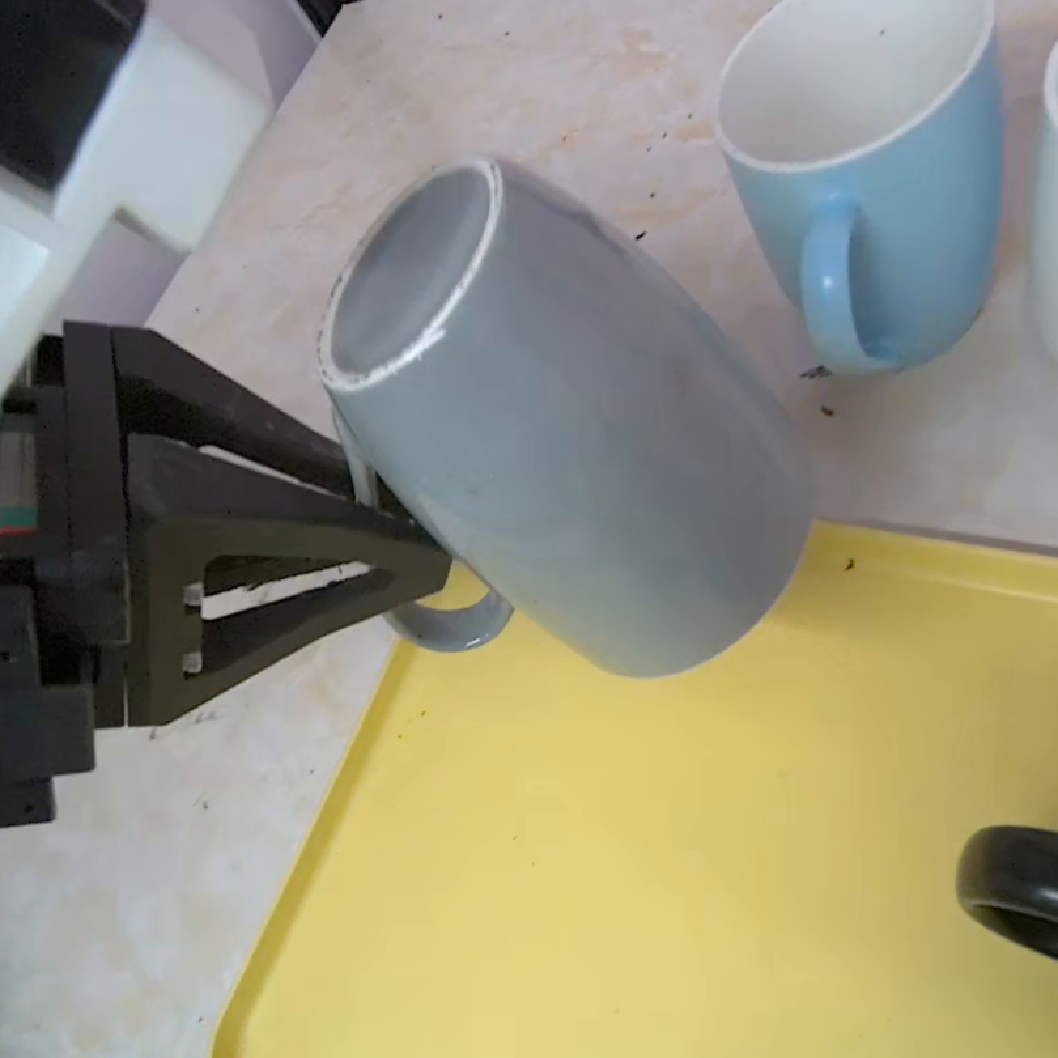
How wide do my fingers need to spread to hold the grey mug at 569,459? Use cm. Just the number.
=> 8.8
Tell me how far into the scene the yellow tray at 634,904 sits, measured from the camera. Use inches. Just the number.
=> 11.8
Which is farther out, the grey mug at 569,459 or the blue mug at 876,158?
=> blue mug
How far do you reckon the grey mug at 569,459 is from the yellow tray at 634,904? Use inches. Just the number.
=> 6.6
